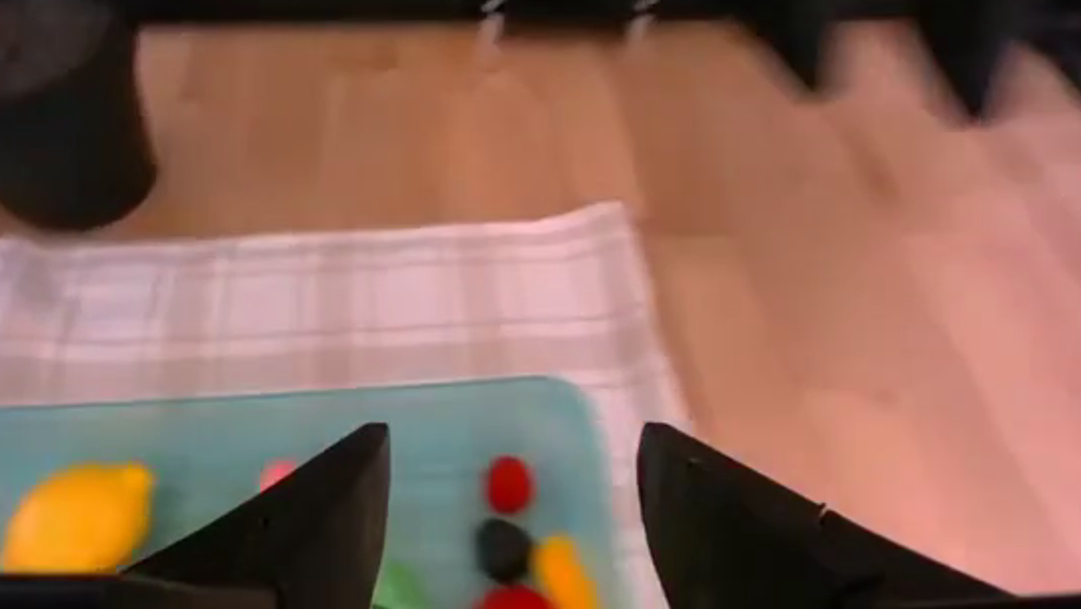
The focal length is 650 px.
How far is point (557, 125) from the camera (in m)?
0.412
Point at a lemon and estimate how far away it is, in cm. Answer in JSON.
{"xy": [81, 519], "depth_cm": 23.8}
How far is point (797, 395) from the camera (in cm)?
31.6
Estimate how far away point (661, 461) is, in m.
0.092
